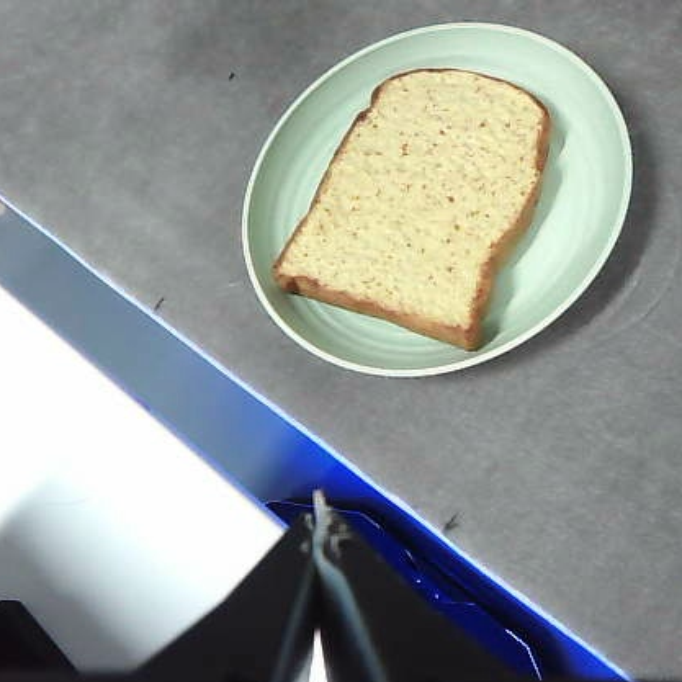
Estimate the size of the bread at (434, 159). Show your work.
Actual span ≈ 13.9 cm
Edges: (373, 314), (469, 73)
Span in the image = √((469 - 373)² + (314 - 73)²) = 259 px
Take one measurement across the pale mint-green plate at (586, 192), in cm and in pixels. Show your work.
Actual span ≈ 19.7 cm
Edges: (255, 290), (618, 108)
Span in the image = √((618 - 255)² + (290 - 108)²) = 406 px
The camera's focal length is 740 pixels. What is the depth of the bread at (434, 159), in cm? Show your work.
Distance from the camera = focal length × actual span / span in the image = 740 × 13.9 / 259 = 39.7 cm
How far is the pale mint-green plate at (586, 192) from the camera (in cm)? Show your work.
Distance from the camera = focal length × actual span / span in the image = 740 × 19.7 / 406 = 35.9 cm
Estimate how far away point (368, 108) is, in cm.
40.0
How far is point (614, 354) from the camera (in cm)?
34.3
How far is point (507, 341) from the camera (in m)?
0.347
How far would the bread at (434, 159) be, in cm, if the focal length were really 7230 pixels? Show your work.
Distance from the camera = focal length × actual span / span in the image = 7230 × 13.9 / 259 = 388.0 cm
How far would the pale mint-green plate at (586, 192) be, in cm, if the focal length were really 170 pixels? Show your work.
Distance from the camera = focal length × actual span / span in the image = 170 × 19.7 / 406 = 8.2 cm
